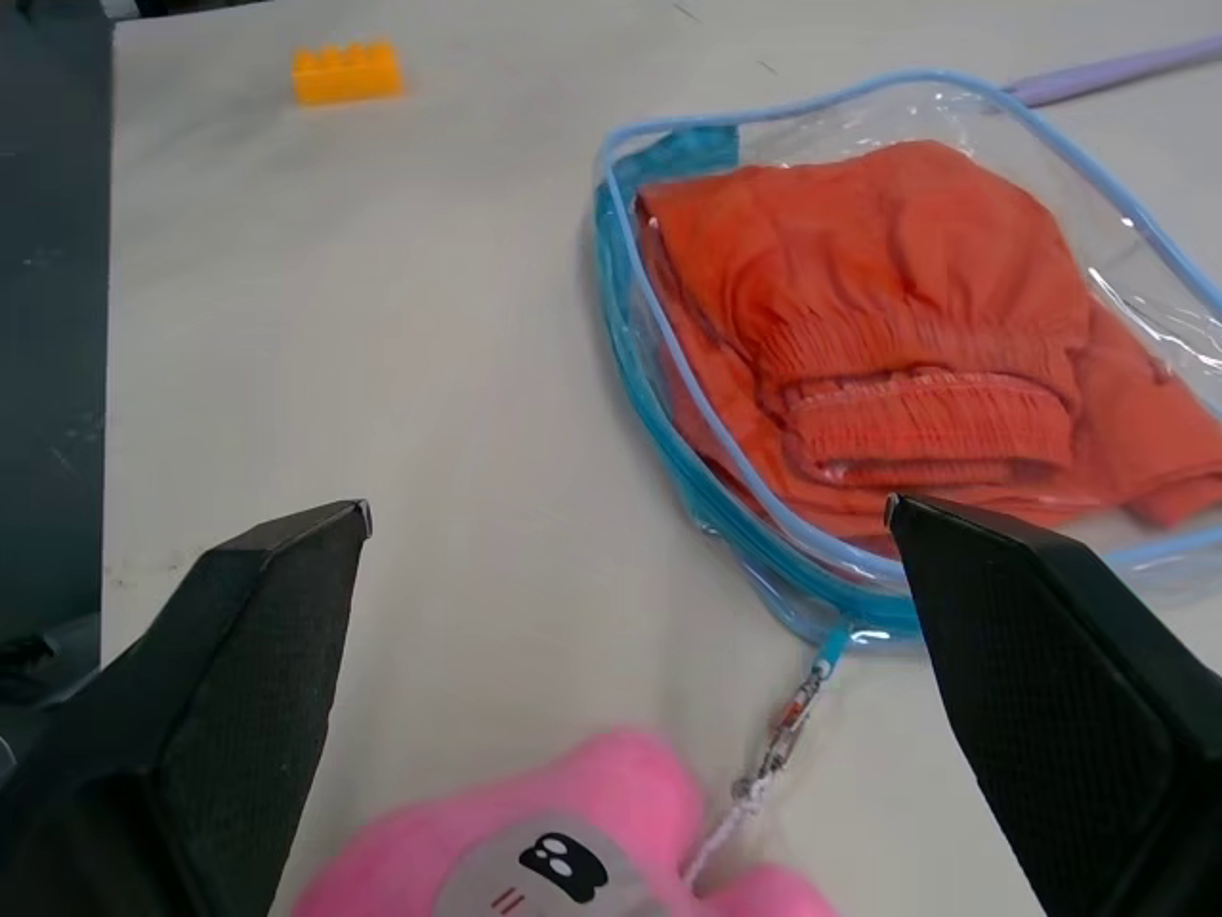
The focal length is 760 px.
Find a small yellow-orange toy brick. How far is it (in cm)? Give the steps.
Location: (363, 71)
Edges: (292, 78), (397, 69)
Apparent span = sqrt((397 - 292)^2 + (78 - 69)^2) = 105 px
Actual span ≈ 5.8 cm
Distance from the camera = focal length * actual span / apparent span = 760 * 5.8 / 105 = 42.0 cm
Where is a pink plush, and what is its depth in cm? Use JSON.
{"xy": [587, 835], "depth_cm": 14.1}
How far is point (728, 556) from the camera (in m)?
0.229
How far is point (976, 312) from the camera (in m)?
0.258
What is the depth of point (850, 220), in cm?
28.8
